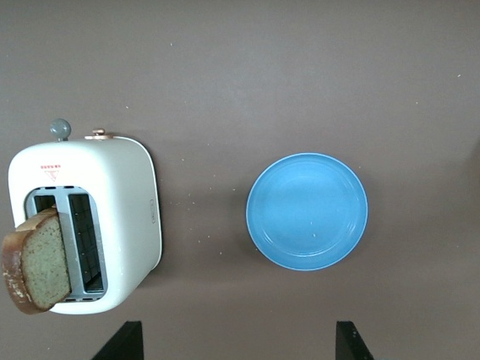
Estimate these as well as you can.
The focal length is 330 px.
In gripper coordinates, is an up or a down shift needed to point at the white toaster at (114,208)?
Up

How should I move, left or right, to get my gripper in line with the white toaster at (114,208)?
Left

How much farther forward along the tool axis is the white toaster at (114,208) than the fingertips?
About 9.4 in

